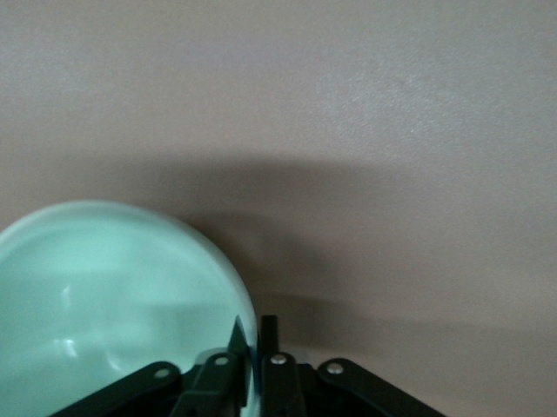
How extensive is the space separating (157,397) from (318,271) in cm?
9.2

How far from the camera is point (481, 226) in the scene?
15.5 centimetres

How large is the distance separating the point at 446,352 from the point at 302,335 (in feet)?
0.238

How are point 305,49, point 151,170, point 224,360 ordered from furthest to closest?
point 151,170 → point 305,49 → point 224,360

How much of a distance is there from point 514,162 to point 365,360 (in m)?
0.120

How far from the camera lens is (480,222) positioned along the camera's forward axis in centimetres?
15.4

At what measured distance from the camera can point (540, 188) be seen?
14.8 centimetres

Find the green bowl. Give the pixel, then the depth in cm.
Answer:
(104, 304), 17.2 cm

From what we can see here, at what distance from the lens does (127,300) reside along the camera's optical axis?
17.4 cm

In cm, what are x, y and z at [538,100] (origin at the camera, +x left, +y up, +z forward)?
(-11.0, 4.7, 14.2)

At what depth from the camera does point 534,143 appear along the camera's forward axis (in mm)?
145

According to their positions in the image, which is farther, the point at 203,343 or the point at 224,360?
the point at 203,343

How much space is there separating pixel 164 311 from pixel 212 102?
0.109 meters

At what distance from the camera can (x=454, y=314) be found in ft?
0.539

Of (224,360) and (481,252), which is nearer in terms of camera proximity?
(224,360)

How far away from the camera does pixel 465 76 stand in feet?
0.473

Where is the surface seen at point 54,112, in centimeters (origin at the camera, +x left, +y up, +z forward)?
(11.7, 5.0, 17.2)

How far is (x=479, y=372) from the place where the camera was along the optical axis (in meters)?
0.168
